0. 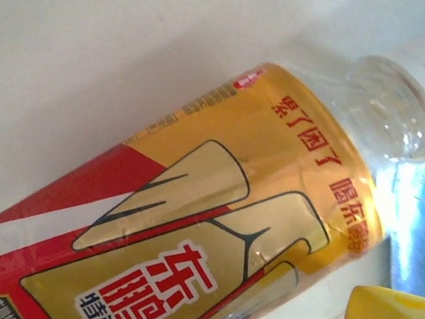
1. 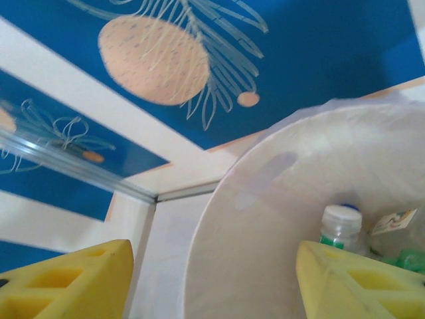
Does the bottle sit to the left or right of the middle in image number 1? right
